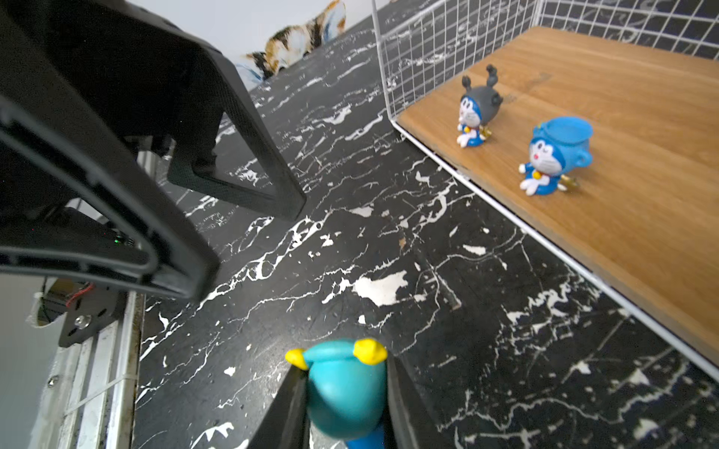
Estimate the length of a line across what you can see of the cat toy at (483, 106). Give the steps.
Real span ≈ 2.8 cm
Edge pixels: (460, 104), (498, 108)
Span in the image = sqrt((498 - 460)^2 + (108 - 104)^2) = 38 px
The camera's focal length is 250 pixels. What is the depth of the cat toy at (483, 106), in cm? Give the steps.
Depth = focal length * real span / span in the image = 250 * 2.8 / 38 = 18.4 cm
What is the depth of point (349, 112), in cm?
33.2
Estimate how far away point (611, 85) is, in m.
0.210
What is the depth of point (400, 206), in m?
0.227
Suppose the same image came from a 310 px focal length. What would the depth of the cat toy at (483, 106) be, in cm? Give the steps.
Depth = focal length * real span / span in the image = 310 * 2.8 / 38 = 22.8 cm
